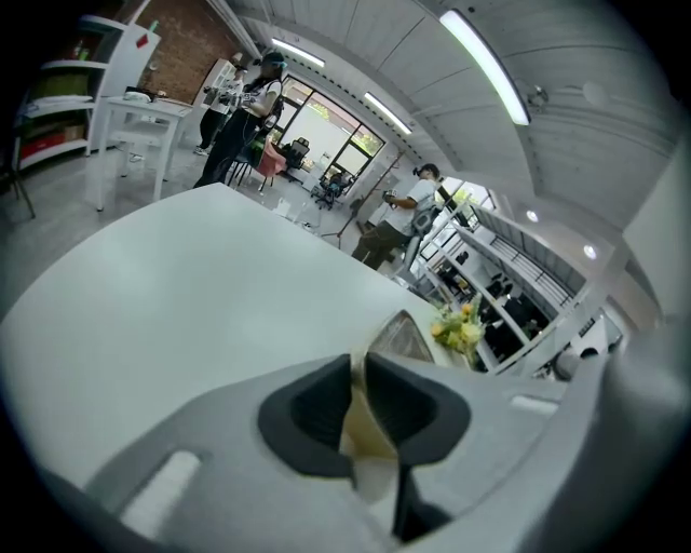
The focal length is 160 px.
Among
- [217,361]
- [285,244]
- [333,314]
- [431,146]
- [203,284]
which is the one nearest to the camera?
[217,361]

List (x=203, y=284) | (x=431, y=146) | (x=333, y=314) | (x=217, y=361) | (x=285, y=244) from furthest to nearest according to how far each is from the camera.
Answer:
(x=431, y=146) > (x=285, y=244) > (x=333, y=314) > (x=203, y=284) > (x=217, y=361)

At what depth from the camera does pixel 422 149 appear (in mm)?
3351

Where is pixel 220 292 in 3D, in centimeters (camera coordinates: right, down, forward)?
(-13.9, 1.8, 14.8)

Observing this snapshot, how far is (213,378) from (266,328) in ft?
0.231

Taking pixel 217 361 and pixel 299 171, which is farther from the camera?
pixel 299 171

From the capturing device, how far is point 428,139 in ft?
9.129

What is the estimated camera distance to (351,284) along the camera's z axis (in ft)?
1.063

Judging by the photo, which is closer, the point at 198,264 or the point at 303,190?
the point at 198,264

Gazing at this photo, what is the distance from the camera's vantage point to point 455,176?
3.090m

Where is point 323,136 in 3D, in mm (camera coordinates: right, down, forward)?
(-676, -3547, 3386)

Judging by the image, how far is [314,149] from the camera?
3.537 metres

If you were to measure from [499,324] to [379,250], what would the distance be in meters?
2.010

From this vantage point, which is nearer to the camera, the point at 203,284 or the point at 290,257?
the point at 203,284

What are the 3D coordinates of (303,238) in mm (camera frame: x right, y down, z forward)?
(-101, -82, 346)

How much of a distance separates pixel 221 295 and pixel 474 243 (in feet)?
8.728

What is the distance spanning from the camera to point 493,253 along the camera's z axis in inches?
60.59

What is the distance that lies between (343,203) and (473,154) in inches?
127.13

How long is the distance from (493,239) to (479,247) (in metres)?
7.514

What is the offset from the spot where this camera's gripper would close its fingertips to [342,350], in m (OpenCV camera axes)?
(-0.017, 0.041, 0.085)

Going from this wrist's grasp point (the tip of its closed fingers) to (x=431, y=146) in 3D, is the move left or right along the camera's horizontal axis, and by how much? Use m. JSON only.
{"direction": "right", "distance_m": 1.875}

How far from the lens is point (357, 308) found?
0.279 metres

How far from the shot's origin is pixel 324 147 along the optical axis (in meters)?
3.547

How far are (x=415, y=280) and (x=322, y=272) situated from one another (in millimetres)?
2917

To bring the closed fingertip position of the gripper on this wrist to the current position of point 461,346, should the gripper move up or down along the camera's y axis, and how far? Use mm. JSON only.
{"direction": "down", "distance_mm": 117}

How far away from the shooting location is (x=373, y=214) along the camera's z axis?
4424 mm

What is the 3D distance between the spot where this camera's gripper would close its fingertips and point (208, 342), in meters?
0.130
